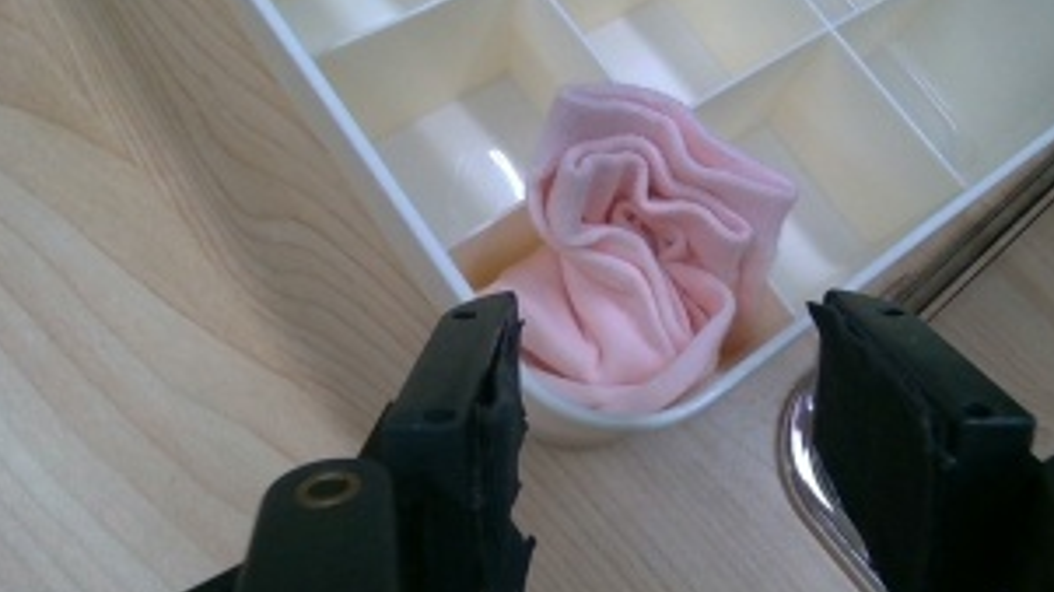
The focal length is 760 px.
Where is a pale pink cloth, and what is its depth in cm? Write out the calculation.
Pixel: (660, 208)
Opposite edges: (531, 215), (754, 297)
Size in the image = sqrt((754 - 531)**2 + (297 - 215)**2) = 238 px
Real size ~ 5.6 cm
Distance from the camera = focal length * real size / size in the image = 760 * 5.6 / 238 = 17.9 cm
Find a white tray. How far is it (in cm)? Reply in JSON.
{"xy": [891, 26], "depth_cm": 24.2}
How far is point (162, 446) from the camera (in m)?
0.192
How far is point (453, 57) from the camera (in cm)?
21.5
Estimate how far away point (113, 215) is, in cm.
20.7
